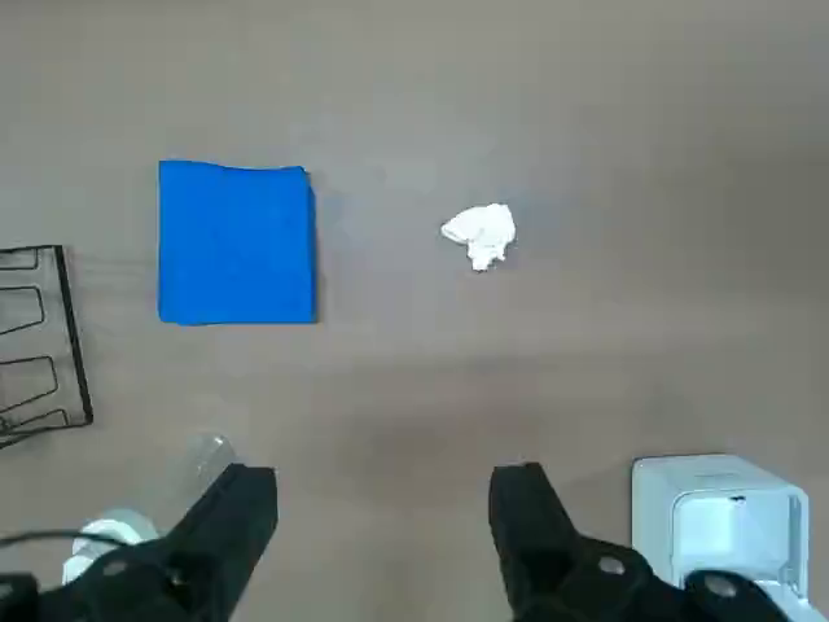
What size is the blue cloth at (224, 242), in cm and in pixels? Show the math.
Real size ~ 17.9 cm
Endpoints: (159, 242), (314, 242)
Size in the image = 314 - 159 = 155 px
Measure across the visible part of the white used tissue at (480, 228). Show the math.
Real size ~ 7.4 cm
Endpoints: (467, 210), (503, 258)
Size in the image = sqrt((503 - 467)**2 + (258 - 210)**2) = 60 px
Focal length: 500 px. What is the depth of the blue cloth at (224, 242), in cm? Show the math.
Depth = focal length * real size / size in the image = 500 * 17.9 / 155 = 57.7 cm
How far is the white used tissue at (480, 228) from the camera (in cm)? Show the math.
Depth = focal length * real size / size in the image = 500 * 7.4 / 60 = 61.7 cm
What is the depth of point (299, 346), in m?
0.626
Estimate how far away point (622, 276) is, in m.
0.626
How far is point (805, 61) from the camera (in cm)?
60.5
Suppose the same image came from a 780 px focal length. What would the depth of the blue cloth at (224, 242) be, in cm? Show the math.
Depth = focal length * real size / size in the image = 780 * 17.9 / 155 = 90.1 cm
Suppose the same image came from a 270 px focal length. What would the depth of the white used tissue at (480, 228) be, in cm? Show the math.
Depth = focal length * real size / size in the image = 270 * 7.4 / 60 = 33.3 cm
